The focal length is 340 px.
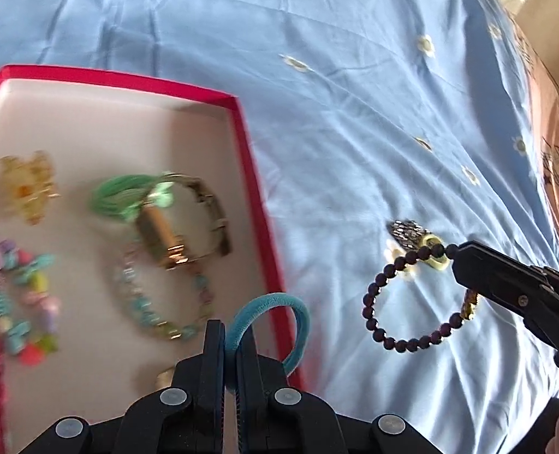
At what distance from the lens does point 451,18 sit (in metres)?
0.595

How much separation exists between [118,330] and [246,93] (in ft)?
0.903

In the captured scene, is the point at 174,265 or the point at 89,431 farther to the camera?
the point at 174,265

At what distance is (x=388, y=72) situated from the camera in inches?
21.23

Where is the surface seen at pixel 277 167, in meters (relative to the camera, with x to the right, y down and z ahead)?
(-0.001, -0.053, 0.298)

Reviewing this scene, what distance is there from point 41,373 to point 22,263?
0.062m

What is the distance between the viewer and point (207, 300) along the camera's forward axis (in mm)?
187

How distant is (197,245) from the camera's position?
207 millimetres

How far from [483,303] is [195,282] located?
0.300 m

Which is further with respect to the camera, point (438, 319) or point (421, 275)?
point (421, 275)

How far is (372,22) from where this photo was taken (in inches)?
20.56

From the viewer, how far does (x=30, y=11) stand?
0.905 feet

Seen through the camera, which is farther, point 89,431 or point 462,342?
point 462,342

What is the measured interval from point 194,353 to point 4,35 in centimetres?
43.4

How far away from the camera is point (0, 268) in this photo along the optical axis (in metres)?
0.132

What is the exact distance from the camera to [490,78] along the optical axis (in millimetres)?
636

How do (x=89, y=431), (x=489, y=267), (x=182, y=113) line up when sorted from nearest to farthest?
(x=89, y=431)
(x=489, y=267)
(x=182, y=113)

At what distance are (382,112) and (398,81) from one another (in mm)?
137

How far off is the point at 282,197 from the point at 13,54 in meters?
0.347

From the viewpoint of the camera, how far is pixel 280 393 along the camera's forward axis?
0.259 feet

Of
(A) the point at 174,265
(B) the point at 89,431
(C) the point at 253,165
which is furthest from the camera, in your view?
(C) the point at 253,165

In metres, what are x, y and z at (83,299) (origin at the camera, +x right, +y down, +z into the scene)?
(-0.104, 0.038, 0.155)

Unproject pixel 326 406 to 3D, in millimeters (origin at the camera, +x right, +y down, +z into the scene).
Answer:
(13, 44, 76)
